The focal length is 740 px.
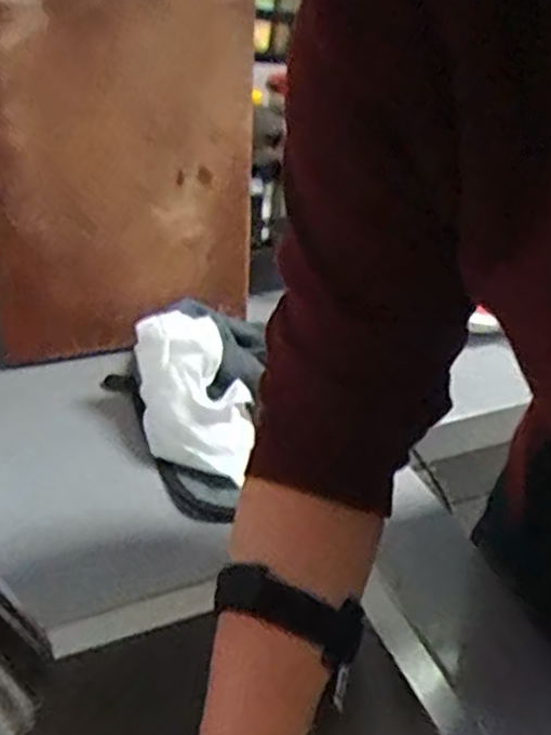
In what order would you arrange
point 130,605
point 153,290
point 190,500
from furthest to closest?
point 153,290 → point 190,500 → point 130,605

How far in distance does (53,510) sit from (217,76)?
0.378m

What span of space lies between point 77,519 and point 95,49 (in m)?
0.366

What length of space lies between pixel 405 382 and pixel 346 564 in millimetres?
101

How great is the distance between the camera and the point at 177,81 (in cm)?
61.4

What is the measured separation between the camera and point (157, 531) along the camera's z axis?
1.737ft

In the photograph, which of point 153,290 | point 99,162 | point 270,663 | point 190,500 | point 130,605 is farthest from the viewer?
point 153,290

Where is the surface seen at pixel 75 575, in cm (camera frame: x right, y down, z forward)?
(-13.4, 13.9, 49.6)

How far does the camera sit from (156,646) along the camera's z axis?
478 mm

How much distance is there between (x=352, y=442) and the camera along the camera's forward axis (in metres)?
0.388

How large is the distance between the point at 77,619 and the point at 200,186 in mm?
378

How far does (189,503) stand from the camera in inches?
21.56

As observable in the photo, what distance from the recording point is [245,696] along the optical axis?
36.0 centimetres

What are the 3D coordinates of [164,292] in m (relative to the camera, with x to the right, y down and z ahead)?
(-0.104, -0.071, 0.692)

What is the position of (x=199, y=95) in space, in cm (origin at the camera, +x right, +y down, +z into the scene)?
(-6.5, -23.2, 62.1)

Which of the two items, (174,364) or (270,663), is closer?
(270,663)

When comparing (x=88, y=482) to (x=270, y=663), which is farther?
(x=88, y=482)

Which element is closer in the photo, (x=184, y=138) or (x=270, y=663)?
(x=270, y=663)

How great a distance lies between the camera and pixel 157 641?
47.6 centimetres

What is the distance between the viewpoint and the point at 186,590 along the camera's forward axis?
0.488m

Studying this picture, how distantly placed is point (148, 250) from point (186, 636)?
341mm

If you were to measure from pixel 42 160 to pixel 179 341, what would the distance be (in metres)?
0.190

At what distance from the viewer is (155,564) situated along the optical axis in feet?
1.657
